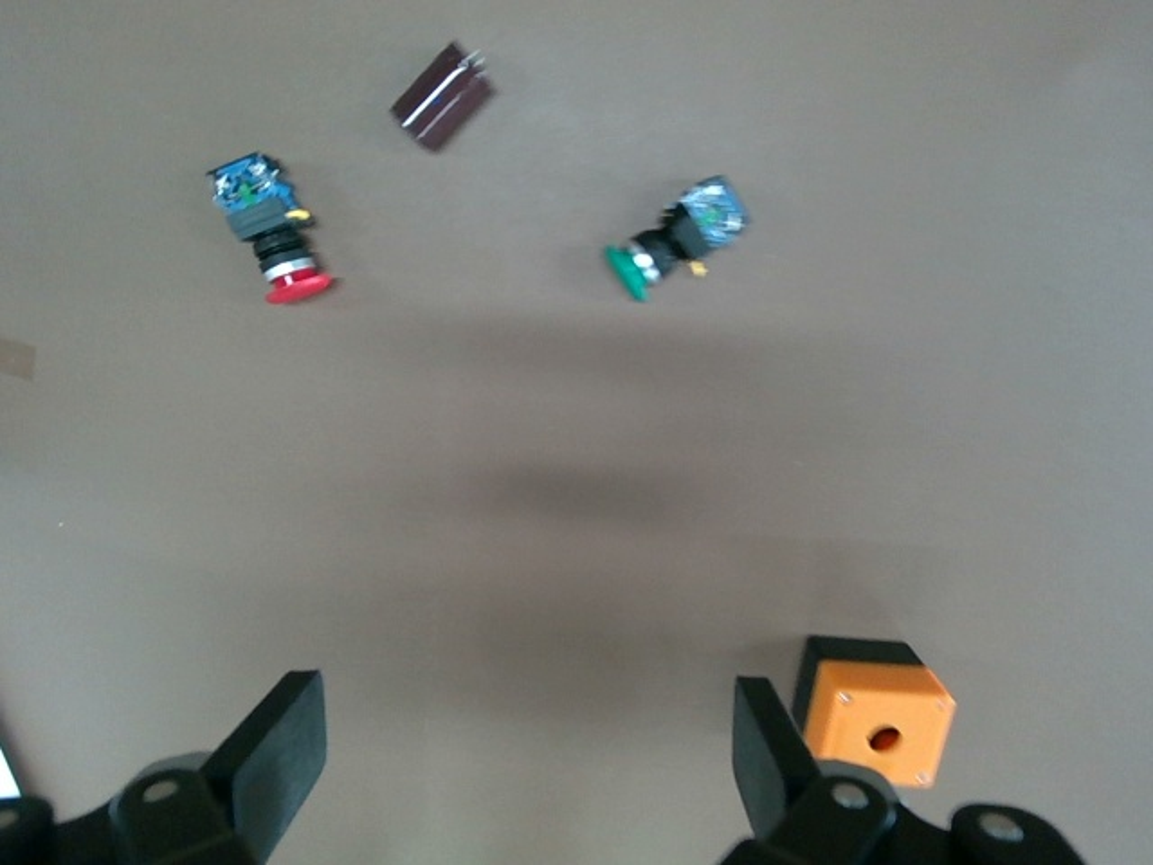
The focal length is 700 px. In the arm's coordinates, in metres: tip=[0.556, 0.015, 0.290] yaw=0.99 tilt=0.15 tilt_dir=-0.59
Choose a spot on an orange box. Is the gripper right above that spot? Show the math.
Orange box: pixel (874, 714)
Spot straight below the gripper: (560, 407)
Gap right in the image ≈ 0.201 m
Gap up in the image ≈ -0.193 m
Image right, in the arm's axes = (cos(yaw), sin(yaw)) = (cos(0.99), sin(0.99)) = (0.549, 0.836)
Image up, in the arm's axes = (-sin(yaw), cos(yaw)) = (-0.836, 0.549)
Move = gap right · image right + gap up · image up = 0.201 · (0.549, 0.836) + (-0.193) · (-0.836, 0.549) = (0.272, 0.062) m
Target = tip + move = (0.556, 0.015) + (0.272, 0.062) = (0.828, 0.077) m
Distance to move = √(0.272² + 0.062²) = 0.279 m
Lined up (within 0.02 m)? 0.279 ≥ 0.02, so no
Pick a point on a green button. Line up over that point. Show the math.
Green button: pixel (676, 235)
Spot straight below the gripper: (560, 407)
Gap right in the image ≈ 0.068 m
Gap up in the image ≈ 0.106 m
Image right, in the arm's axes = (cos(yaw), sin(yaw)) = (cos(0.99), sin(0.99)) = (0.549, 0.836)
Image up, in the arm's axes = (-sin(yaw), cos(yaw)) = (-0.836, 0.549)
Move = gap right · image right + gap up · image up = 0.068 · (0.549, 0.836) + 0.106 · (-0.836, 0.549) = (-0.051, 0.115) m
Target = tip + move = (0.556, 0.015) + (-0.051, 0.115) = (0.505, 0.130) m
Distance to move = √((-0.051)² + 0.115²) = 0.126 m
Already lined up (within 0.02 m)? 0.126 ≥ 0.02, so no
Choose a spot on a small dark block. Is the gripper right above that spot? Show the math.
Small dark block: pixel (442, 94)
Spot straight below the gripper: (560, 407)
Gap right in the image ≈ -0.061 m
Gap up in the image ≈ 0.180 m
Image right, in the arm's axes = (cos(yaw), sin(yaw)) = (cos(0.99), sin(0.99)) = (0.549, 0.836)
Image up, in the arm's axes = (-sin(yaw), cos(yaw)) = (-0.836, 0.549)
Move = gap right · image right + gap up · image up = -0.061 · (0.549, 0.836) + 0.180 · (-0.836, 0.549) = (-0.184, 0.048) m
Target = tip + move = (0.556, 0.015) + (-0.184, 0.048) = (0.372, 0.063) m
Distance to move = √((-0.184)² + 0.048²) = 0.190 m
Lined up (within 0.02 m)? 0.190 ≥ 0.02, so no
